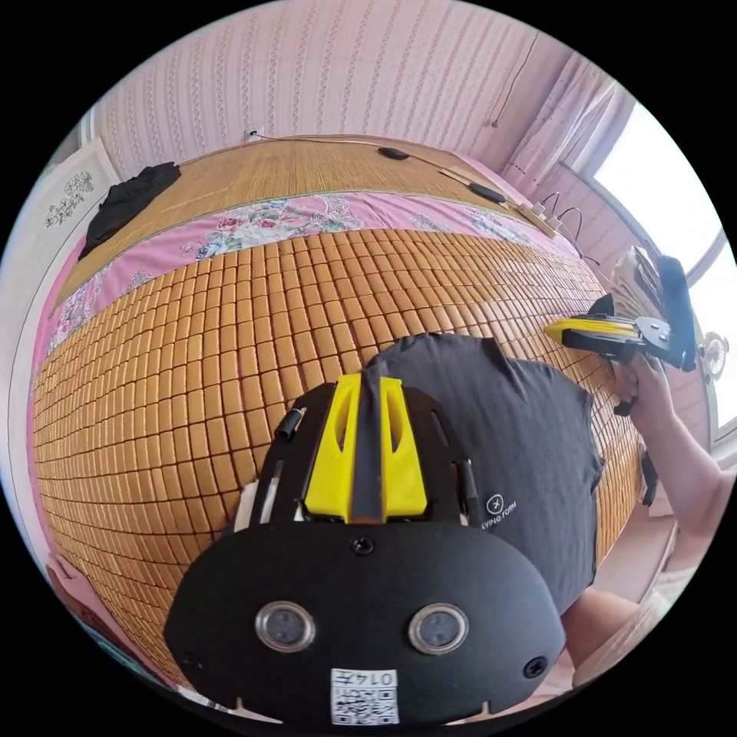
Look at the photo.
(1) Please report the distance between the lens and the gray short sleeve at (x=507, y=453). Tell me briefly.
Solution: 27.0 cm from the camera.
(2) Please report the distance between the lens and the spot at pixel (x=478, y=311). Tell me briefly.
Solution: 35.4 cm from the camera.
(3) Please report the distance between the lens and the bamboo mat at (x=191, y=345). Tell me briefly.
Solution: 24.5 cm from the camera.
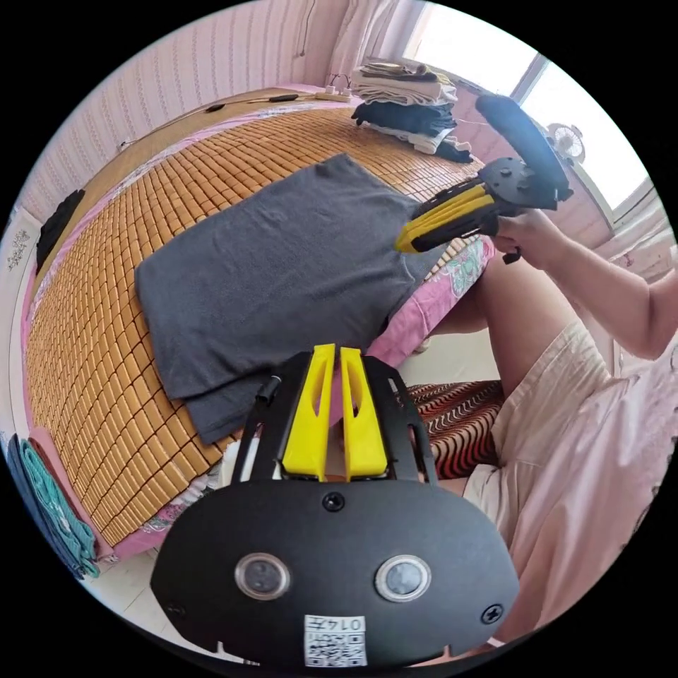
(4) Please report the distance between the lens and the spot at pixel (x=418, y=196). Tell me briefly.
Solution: 38.3 cm from the camera.
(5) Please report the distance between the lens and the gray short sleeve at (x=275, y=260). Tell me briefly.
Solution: 28.4 cm from the camera.
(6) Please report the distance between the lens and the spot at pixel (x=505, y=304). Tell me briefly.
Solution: 34.0 cm from the camera.
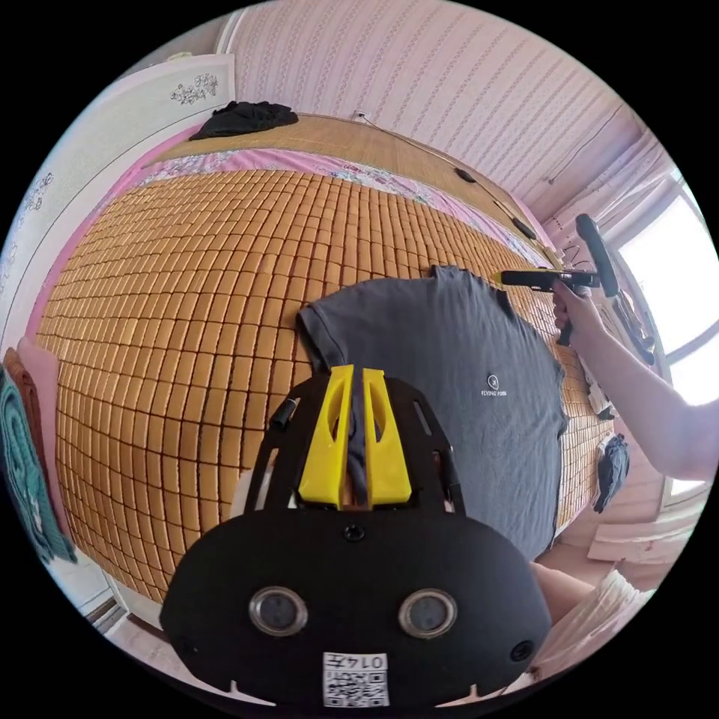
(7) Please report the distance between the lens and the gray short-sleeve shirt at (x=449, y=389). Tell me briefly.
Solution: 32.0 cm from the camera.
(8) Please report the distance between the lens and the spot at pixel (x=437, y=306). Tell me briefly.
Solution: 36.6 cm from the camera.
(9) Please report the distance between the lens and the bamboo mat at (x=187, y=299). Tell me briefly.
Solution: 23.7 cm from the camera.
